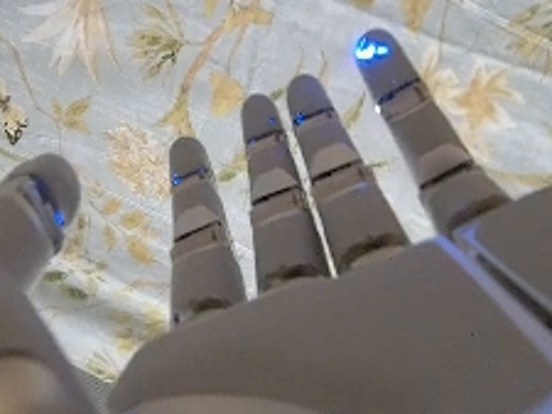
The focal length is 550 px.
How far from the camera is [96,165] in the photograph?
2.005 feet

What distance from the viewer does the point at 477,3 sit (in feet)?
1.51

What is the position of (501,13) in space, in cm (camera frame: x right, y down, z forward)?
(18.5, -14.9, 45.7)

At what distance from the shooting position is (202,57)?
535 millimetres

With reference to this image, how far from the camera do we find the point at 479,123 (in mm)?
493

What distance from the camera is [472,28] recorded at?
0.47 m

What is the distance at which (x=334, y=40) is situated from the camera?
0.50m

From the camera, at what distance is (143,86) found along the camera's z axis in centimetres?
56.2

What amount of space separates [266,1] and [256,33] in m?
0.03

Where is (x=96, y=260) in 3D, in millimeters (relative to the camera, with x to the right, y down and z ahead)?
(-220, 59, 656)

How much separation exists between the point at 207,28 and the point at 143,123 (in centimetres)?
12.3

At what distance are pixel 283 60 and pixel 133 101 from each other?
6.76 inches

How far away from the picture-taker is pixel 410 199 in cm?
53.0

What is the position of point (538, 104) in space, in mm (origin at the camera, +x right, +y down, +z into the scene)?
(219, -82, 475)

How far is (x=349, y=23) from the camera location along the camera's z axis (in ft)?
1.60
